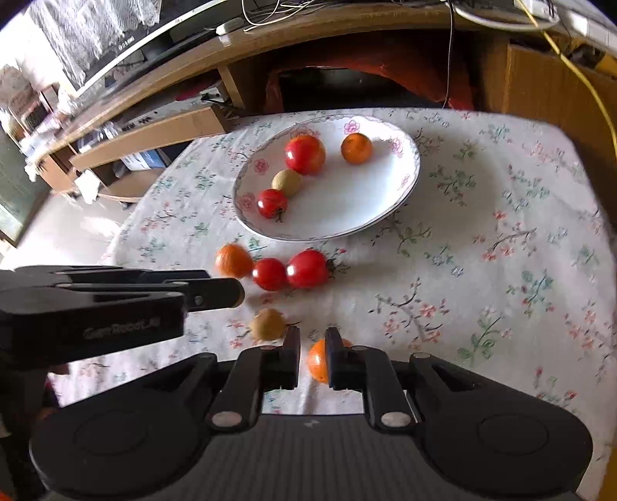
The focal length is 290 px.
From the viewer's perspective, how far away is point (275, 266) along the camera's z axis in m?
0.232

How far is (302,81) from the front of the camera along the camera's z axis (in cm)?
41.8

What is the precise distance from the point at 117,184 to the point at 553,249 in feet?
3.593

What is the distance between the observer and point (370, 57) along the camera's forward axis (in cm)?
34.8

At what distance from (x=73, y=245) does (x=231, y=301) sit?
1.997m

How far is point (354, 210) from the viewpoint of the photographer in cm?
25.6

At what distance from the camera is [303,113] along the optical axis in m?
0.392

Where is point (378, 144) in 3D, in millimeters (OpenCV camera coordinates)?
(71, -131, 281)

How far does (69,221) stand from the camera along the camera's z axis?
1.452 m

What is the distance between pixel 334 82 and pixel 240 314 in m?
0.408

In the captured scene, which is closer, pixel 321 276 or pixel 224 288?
pixel 224 288

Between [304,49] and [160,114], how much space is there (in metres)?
0.313

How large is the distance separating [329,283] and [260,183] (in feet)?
0.469

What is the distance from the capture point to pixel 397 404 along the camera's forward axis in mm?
63

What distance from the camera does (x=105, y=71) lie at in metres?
0.556

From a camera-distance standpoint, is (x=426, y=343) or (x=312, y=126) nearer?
(x=426, y=343)

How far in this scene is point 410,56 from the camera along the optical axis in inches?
13.83

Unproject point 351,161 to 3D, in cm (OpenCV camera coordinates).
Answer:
(4.1, -11.0, 28.1)

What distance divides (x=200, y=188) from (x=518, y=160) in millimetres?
388

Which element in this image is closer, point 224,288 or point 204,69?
point 224,288

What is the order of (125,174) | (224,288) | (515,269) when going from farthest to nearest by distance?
1. (125,174)
2. (515,269)
3. (224,288)

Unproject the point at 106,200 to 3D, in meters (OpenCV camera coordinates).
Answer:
(-0.991, -0.325, 1.102)

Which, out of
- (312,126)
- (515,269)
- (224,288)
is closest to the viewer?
(224,288)
